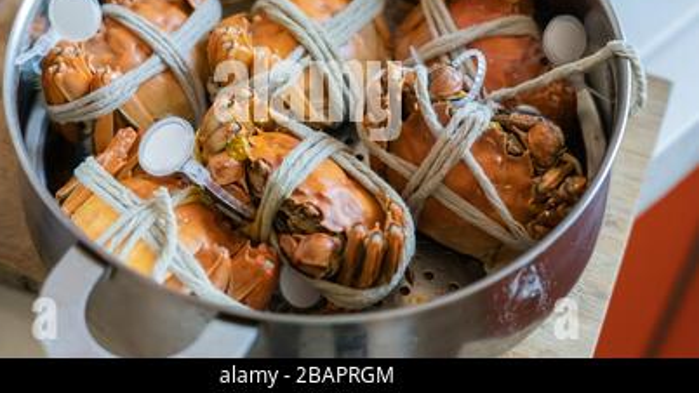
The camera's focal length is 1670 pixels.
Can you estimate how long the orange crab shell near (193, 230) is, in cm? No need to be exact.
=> Approx. 9 centimetres.
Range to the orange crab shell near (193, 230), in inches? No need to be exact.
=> Approx. 27 inches.
